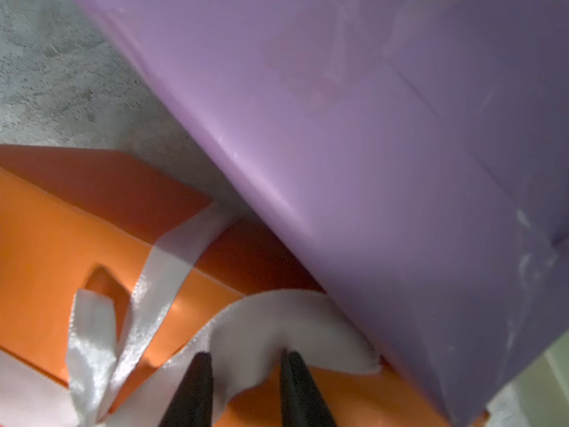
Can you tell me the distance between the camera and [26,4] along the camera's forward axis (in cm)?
17.7

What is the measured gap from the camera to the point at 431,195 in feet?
0.26

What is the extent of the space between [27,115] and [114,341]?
17.0 cm

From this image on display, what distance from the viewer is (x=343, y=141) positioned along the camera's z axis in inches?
2.97

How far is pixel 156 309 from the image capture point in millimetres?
95

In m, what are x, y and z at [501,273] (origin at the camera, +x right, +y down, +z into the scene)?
(0.045, 0.011, 0.082)

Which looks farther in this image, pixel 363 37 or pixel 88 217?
pixel 88 217

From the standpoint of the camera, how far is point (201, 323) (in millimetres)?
97

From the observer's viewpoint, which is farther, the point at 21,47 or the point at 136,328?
the point at 21,47

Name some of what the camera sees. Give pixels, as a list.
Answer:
- white ribbon (270, 327)

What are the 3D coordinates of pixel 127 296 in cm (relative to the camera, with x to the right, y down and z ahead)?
(-4.5, 2.2, 9.4)

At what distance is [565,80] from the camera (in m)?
0.08

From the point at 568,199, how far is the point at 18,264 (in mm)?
141

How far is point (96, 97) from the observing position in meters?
0.19

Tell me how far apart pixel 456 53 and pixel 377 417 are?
9.2cm

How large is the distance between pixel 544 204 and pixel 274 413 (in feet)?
0.28

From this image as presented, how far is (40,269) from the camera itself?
96 mm

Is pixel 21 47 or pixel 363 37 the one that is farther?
pixel 21 47
